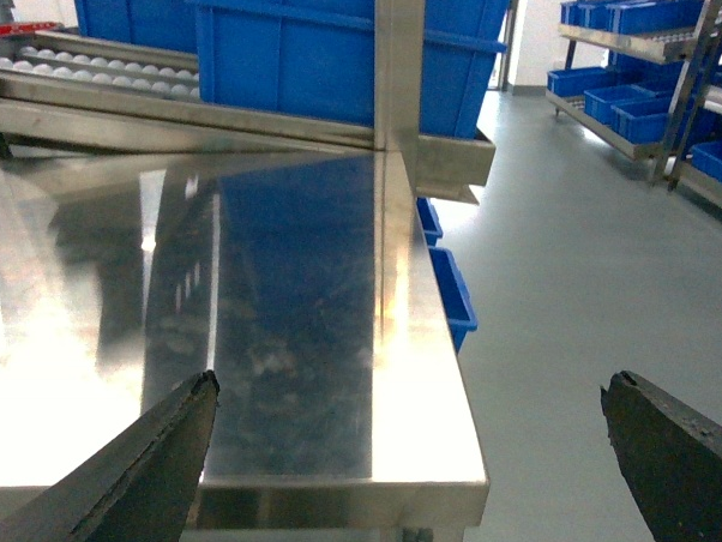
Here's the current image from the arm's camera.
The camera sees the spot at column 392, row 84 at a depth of 66.8 cm.
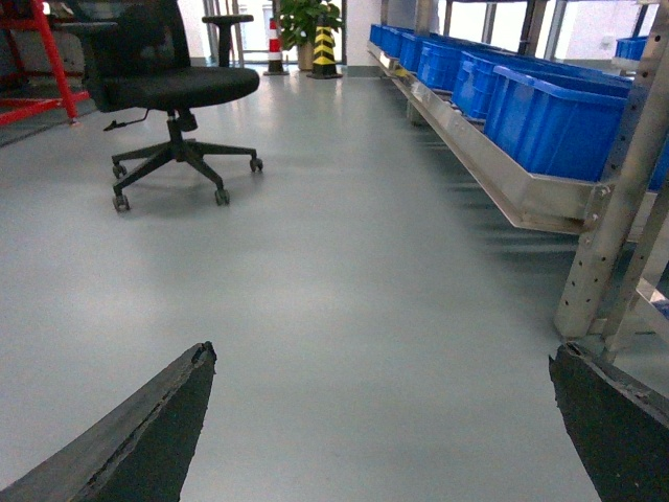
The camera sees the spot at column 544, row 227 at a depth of 85.0 cm.
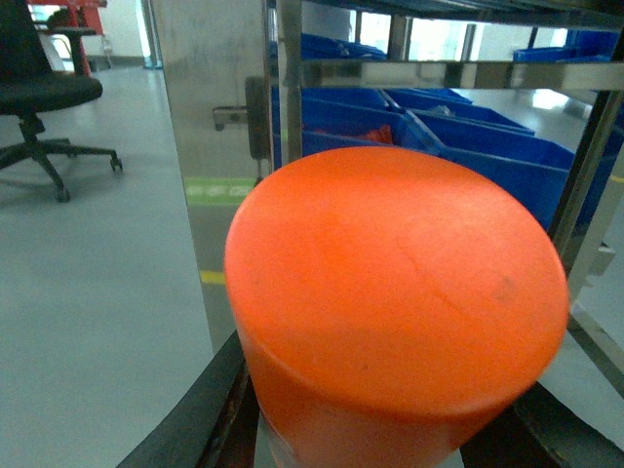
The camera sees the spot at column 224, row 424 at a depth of 6.6 cm.
